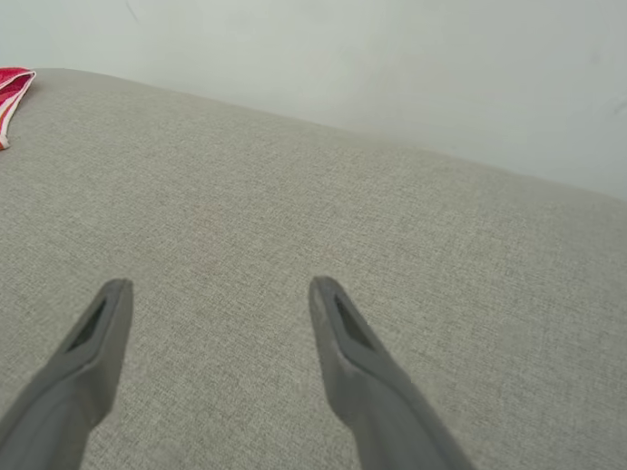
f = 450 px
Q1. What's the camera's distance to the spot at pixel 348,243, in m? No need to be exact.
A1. About 0.24 m.

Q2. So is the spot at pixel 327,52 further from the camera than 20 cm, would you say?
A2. Yes.

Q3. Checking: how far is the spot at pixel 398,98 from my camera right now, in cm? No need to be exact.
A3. About 47 cm.

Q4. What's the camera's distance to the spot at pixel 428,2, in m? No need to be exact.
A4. About 0.41 m.

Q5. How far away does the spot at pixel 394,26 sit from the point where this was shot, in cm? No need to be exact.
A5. About 43 cm.

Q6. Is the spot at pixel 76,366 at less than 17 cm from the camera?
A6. Yes.

